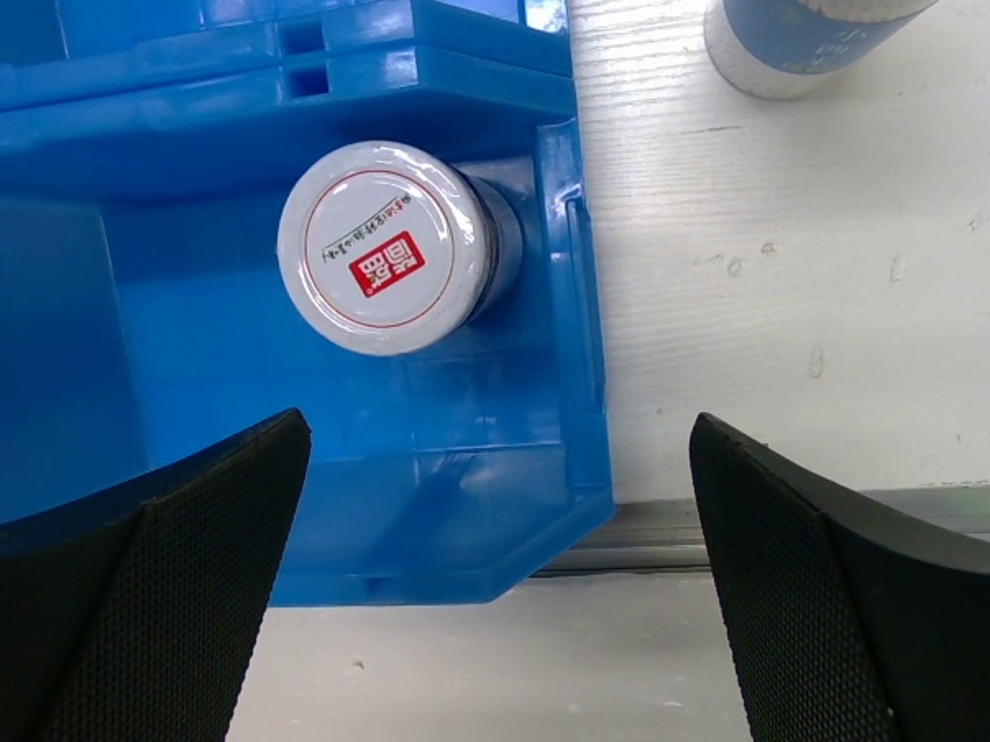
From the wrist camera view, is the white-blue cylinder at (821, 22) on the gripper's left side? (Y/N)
N.
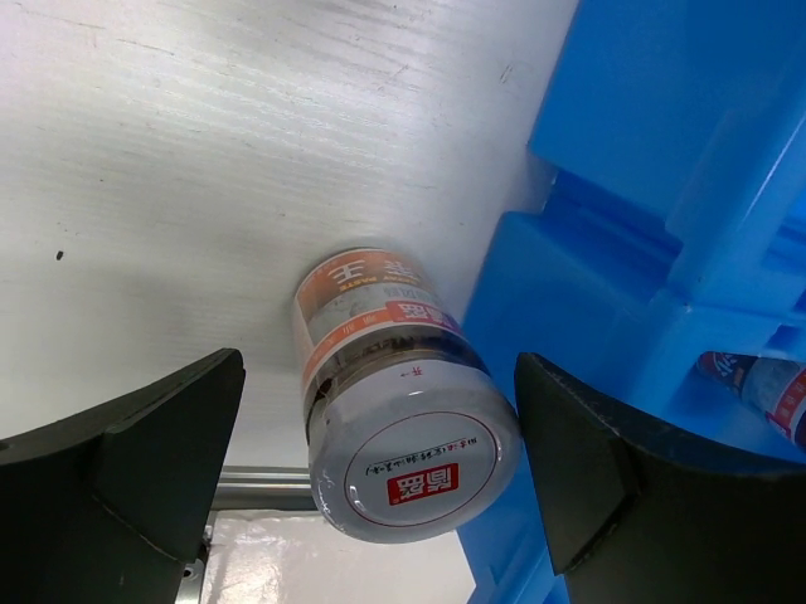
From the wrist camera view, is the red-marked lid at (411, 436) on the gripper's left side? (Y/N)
N.
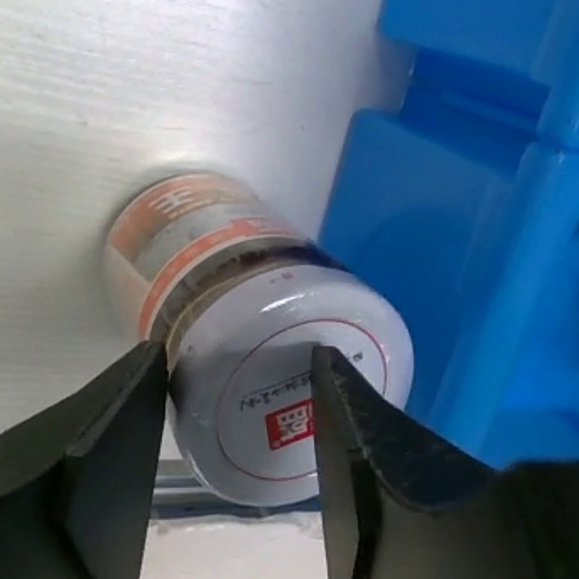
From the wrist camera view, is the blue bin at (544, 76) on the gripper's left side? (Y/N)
N.
